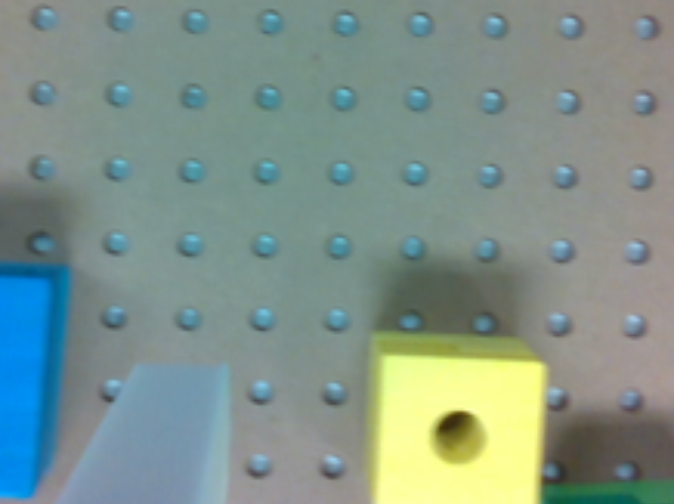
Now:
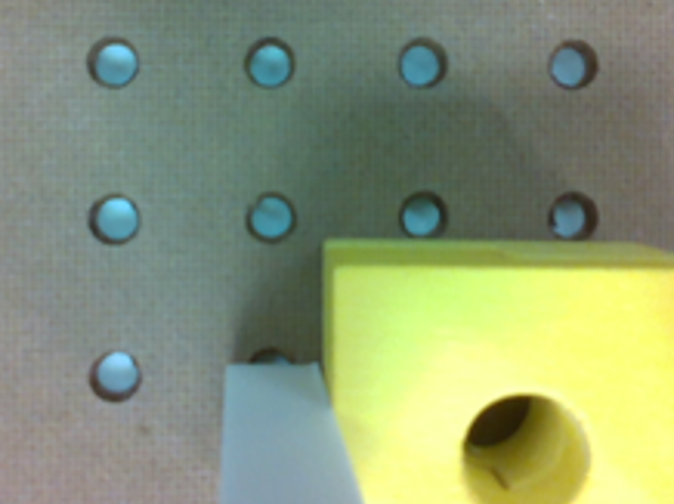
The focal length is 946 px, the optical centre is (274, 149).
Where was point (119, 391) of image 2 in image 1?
[264, 399]
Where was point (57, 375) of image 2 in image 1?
[236, 391]
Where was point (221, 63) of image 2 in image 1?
[316, 246]
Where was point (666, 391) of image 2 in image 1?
[503, 415]
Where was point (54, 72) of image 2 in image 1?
[237, 250]
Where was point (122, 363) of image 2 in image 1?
[266, 386]
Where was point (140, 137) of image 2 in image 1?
[277, 281]
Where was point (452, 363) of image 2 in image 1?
[414, 400]
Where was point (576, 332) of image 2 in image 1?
[466, 390]
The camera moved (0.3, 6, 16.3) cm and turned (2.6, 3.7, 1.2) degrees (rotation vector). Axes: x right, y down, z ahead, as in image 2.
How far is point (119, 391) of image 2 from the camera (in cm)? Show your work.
Same point in image 1: (264, 399)
Lens distortion: small
Corrected for the turn = (264, 399) rotated by (-2.6, -3.7, -1.2) degrees = (208, 447)
Parallax in x = 208 - 119 = 89 px
Pixels from centre = 208 - 274 = -66 px
Depth = (focal length * move right - pixels from centre * move ahead) / parallax = (946 * 0.3 - (-66) * 16.3) / 89 = (283.8 - (-1075.8)) / 89 = 1359.6 / 89 = 15.3 cm
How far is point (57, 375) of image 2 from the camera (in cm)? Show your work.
Same point in image 1: (236, 391)
Lens distortion: small
Corrected for the turn = (236, 391) rotated by (-2.6, -3.7, -1.2) degrees = (179, 440)
Parallax in x = 179 - 57 = 122 px
Pixels from centre = 179 - 274 = -95 px
Depth = (focal length * move right - pixels from centre * move ahead) / parallax = (946 * 0.3 - (-95) * 16.3) / 122 = (283.8 - (-1548.5)) / 122 = 1832.3 / 122 = 15.0 cm
